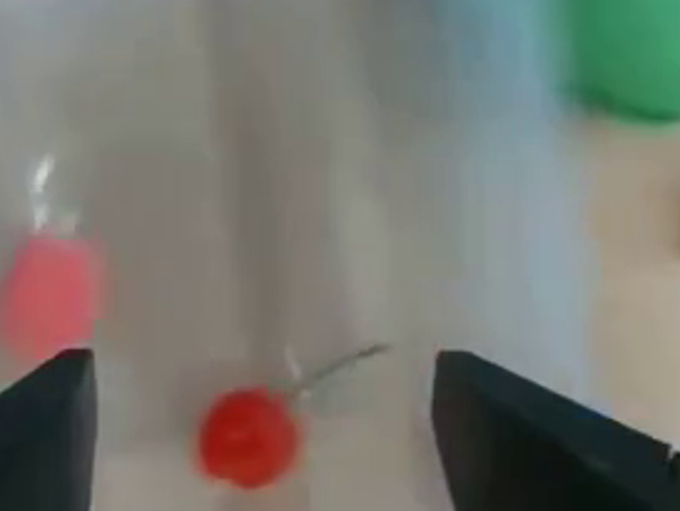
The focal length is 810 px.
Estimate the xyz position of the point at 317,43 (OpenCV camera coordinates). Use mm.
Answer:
(-7, -59, 226)

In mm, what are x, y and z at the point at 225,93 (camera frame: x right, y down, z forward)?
(-32, -44, 219)

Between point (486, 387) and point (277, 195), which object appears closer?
point (486, 387)

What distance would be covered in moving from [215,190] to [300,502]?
0.090 metres

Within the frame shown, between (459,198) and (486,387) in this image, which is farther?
(459,198)

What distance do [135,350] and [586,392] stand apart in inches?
5.28

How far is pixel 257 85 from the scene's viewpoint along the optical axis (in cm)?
21.9

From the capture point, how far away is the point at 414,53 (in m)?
0.232

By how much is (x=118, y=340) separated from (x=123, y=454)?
0.032 m

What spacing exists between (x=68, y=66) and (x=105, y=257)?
52mm

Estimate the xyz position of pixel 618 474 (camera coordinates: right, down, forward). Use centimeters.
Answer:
(2.4, 1.9, 7.6)

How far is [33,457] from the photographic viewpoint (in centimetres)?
7.1

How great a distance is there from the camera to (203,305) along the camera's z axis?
0.221 m

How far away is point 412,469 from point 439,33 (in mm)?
122

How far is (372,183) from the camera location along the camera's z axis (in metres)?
0.233

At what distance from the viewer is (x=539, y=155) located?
24.9 cm

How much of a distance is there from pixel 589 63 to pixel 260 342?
119mm

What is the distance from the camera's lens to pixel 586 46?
233 mm

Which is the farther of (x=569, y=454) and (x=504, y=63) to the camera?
(x=504, y=63)

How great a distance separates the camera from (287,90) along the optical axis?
0.222 meters

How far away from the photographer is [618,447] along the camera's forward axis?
3.22 inches
